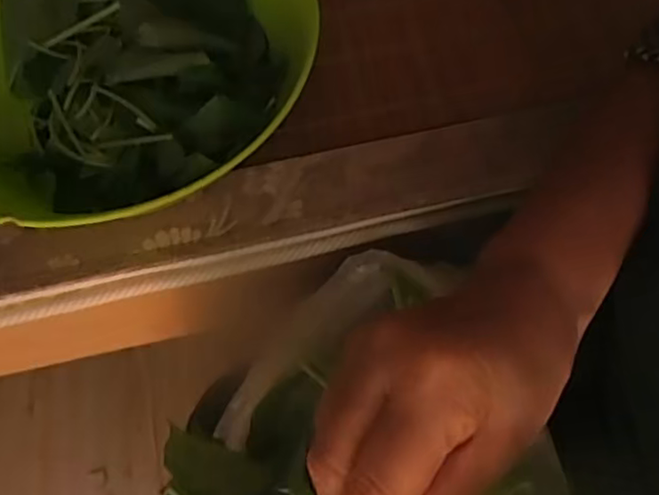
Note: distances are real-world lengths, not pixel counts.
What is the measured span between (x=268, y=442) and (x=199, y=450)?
0.044 metres

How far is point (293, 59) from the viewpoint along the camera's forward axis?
0.476m

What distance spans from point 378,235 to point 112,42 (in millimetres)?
246

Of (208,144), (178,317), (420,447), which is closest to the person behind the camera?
(420,447)

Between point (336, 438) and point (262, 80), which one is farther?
point (262, 80)

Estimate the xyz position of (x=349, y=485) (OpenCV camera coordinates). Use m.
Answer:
(0.008, 0.076, 0.214)

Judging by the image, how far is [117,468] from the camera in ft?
2.920

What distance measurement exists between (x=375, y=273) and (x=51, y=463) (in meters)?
0.655

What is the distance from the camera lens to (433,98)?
51.6 centimetres

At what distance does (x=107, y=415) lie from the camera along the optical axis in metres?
0.915

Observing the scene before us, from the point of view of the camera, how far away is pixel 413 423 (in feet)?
0.673

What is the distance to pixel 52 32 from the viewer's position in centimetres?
50.1

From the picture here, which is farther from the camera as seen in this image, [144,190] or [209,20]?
[209,20]

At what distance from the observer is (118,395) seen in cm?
91.9

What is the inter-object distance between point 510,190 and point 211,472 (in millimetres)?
280

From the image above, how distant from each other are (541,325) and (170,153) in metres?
0.283

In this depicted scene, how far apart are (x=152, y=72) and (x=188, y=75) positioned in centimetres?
2.8

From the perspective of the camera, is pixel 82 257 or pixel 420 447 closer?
pixel 420 447

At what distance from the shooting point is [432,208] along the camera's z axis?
0.471 m

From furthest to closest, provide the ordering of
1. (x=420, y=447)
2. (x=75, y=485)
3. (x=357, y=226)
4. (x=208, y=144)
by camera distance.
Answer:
(x=75, y=485), (x=357, y=226), (x=208, y=144), (x=420, y=447)

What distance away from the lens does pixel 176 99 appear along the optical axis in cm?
44.0

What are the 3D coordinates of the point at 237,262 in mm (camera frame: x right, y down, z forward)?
(-67, 9, 488)

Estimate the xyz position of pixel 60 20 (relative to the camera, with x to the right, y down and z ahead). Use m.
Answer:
(-0.213, -0.183, 0.504)
